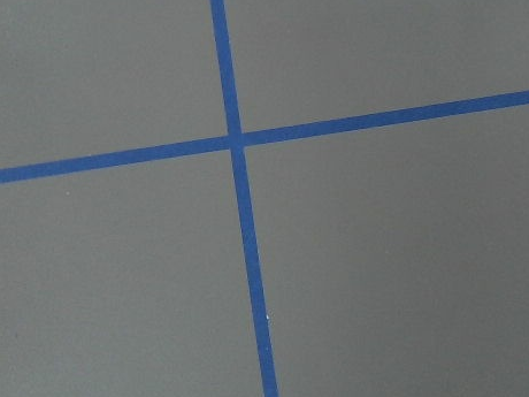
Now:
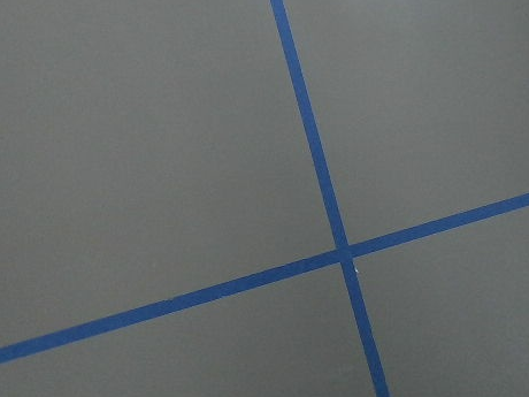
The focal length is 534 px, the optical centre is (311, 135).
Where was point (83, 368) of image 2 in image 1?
[502, 134]
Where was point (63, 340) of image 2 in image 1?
[486, 106]
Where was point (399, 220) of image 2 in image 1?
out of view
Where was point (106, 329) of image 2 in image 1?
[523, 102]
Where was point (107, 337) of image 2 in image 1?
[524, 109]
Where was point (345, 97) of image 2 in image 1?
out of view
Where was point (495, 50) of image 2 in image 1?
out of view
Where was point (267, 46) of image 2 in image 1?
out of view
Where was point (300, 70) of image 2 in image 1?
out of view
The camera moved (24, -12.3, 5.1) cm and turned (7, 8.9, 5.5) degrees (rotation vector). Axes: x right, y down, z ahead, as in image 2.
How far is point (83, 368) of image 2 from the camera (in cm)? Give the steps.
Same point in image 1: (502, 134)
Lens distortion: small
Without the rotation = (502, 134) rotated by (-7, -8.9, -5.5) degrees = (416, 184)
Parallax in x = 416 − 83 = 333 px
Pixels from centre = 416 − 311 = 105 px
Depth = (focal length × move right − pixels from centre × move ahead) ÷ parallax = (534 × 24 − 105 × 5.1) ÷ 333 = (12816 − 535.5) ÷ 333 = 12280.5 ÷ 333 = 36.9 cm
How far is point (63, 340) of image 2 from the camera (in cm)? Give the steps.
Same point in image 1: (486, 106)
Lens distortion: small
Without the rotation = (486, 106) rotated by (-7, -8.9, -5.5) degrees = (398, 159)
Parallax in x = 398 − 63 = 335 px
Pixels from centre = 398 − 311 = 87 px
Depth = (focal length × move right − pixels from centre × move ahead) ÷ parallax = (534 × 24 − 87 × 5.1) ÷ 335 = (12816 − 443.7) ÷ 335 = 12372.3 ÷ 335 = 36.9 cm
